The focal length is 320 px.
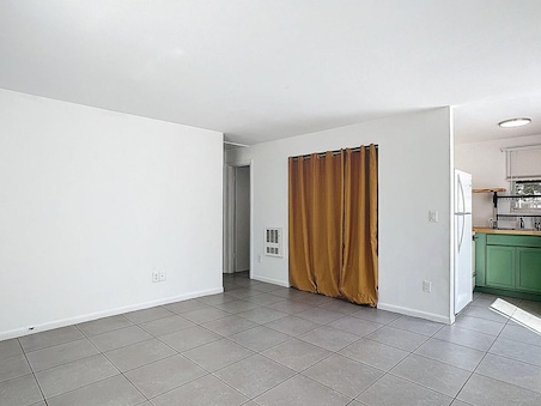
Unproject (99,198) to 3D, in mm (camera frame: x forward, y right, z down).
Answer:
(3802, -1988, -49)

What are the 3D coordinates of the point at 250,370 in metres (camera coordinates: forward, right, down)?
(2.49, -0.15, 1.33)

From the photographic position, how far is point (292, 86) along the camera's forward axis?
3.02 metres

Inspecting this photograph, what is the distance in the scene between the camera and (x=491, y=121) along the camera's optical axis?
13.4 ft

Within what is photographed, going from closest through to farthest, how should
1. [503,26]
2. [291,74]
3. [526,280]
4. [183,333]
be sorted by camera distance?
1. [503,26]
2. [291,74]
3. [183,333]
4. [526,280]

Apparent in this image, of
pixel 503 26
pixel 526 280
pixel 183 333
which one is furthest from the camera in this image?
pixel 526 280

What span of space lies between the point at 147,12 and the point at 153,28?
170 millimetres

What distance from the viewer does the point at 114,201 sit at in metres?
3.91

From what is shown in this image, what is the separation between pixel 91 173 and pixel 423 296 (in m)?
4.13

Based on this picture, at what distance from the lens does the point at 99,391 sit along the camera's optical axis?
225 cm

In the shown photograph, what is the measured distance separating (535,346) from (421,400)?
166 centimetres

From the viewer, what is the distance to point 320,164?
4.75 m

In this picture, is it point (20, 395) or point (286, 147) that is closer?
point (20, 395)

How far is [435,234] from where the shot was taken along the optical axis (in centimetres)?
360

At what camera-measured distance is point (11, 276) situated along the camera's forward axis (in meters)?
3.22

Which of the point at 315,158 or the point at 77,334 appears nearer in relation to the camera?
the point at 77,334

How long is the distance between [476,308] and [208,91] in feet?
13.8

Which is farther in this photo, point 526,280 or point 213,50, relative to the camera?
point 526,280

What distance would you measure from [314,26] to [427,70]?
1.18m

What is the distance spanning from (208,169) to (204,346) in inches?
104

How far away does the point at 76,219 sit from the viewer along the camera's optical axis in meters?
3.63

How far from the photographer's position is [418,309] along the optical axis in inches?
146

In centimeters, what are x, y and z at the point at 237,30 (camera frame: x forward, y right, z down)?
(208, -21, -111)
